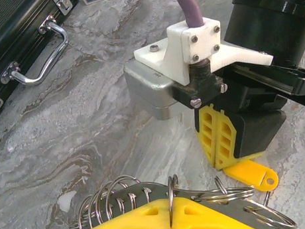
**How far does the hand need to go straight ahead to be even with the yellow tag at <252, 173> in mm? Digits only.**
109

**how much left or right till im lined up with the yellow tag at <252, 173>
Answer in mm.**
70 to the right

